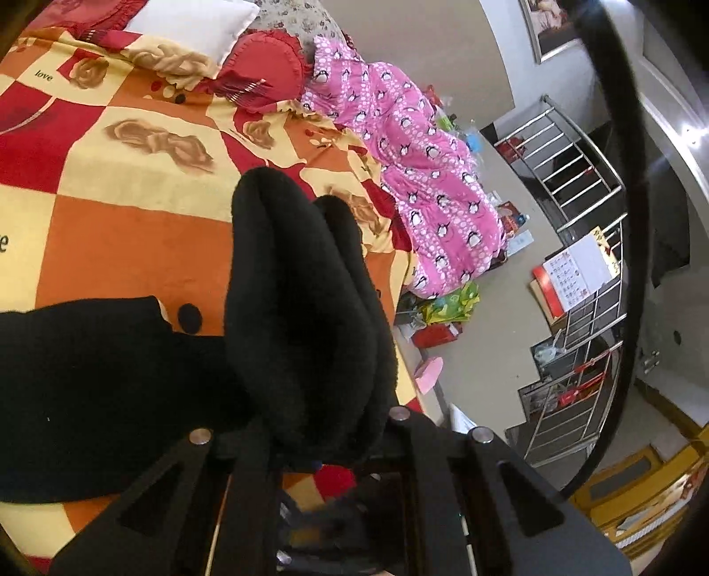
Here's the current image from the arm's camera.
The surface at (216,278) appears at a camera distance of 28.7 centimetres.
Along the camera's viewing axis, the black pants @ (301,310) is 7.9 centimetres out.
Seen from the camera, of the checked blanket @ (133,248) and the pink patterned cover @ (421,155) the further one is the pink patterned cover.
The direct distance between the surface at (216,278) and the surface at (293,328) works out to 24.3 centimetres.
